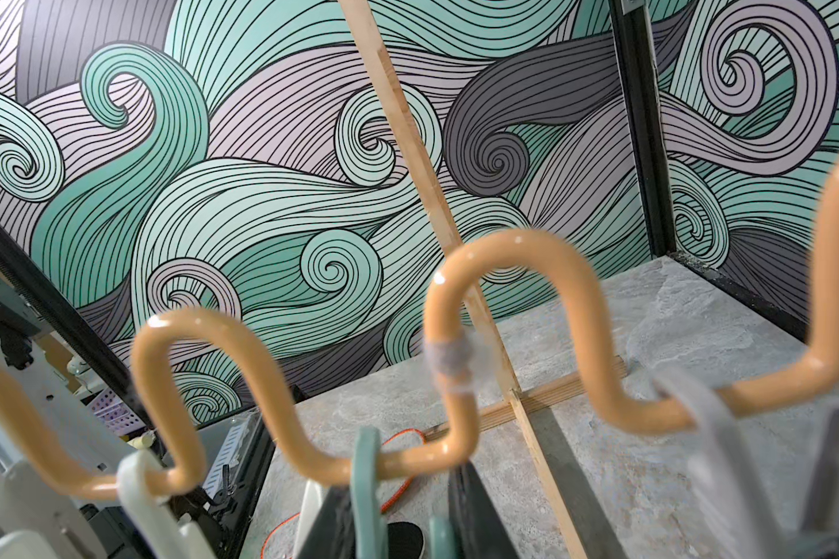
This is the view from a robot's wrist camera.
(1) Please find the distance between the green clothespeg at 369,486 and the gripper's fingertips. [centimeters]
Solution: about 2.3 centimeters
